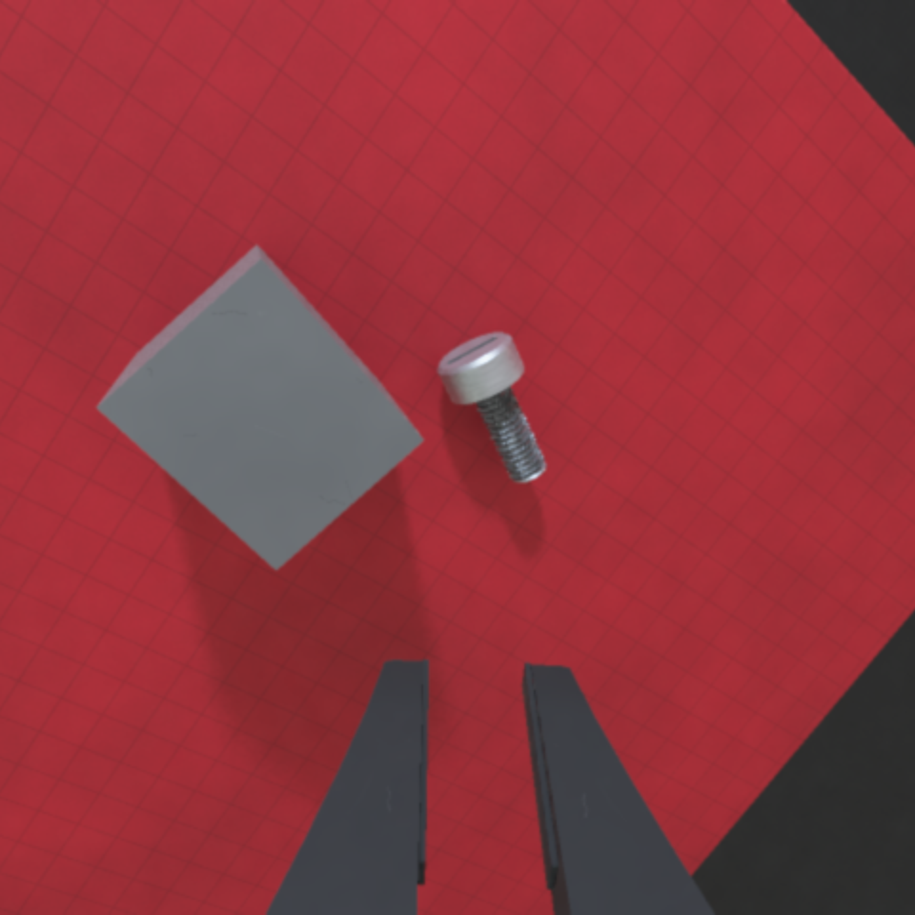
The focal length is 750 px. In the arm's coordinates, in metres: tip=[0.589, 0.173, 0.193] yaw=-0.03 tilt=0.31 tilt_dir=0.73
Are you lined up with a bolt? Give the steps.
Bolt: at (487, 384)
Going straight down, the gripper lands at: (377, 472)
Gap right in the image ≈ 0.026 m
Gap up in the image ≈ 0.033 m
Image right, in the arm's axes = (cos(yaw), sin(yaw)) = (cos(-0.03), sin(-0.03)) = (1.000, -0.030)
Image up, in the arm's axes = (-sin(yaw), cos(yaw)) = (0.030, 1.000)
Move = gap right · image right + gap up · image up = 0.026 · (1.000, -0.030) + 0.033 · (0.030, 1.000) = (0.027, 0.032) m
Goal = tip + move = (0.589, 0.173) + (0.027, 0.032) = (0.616, 0.205) m
Length of the move = √(0.027² + 0.032²) = 0.042 m
Lined up (within 0.02 m)? 0.042 ≥ 0.02, so no
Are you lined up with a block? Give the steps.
Block: at (260, 410)
Going straight down, the gripper lands at: (377, 472)
Gap right in the image ≈ -0.034 m
Gap up in the image ≈ 0.036 m
Image right, in the arm's axes = (cos(yaw), sin(yaw)) = (cos(-0.03), sin(-0.03)) = (1.000, -0.030)
Image up, in the arm's axes = (-sin(yaw), cos(yaw)) = (0.030, 1.000)
Move = gap right · image right + gap up · image up = -0.034 · (1.000, -0.030) + 0.036 · (0.030, 1.000) = (-0.033, 0.037) m
Goal = tip + move = (0.589, 0.173) + (-0.033, 0.037) = (0.556, 0.210) m
Length of the move = √((-0.033)² + 0.037²) = 0.050 m
Lined up (within 0.02 m)? 0.050 ≥ 0.02, so no
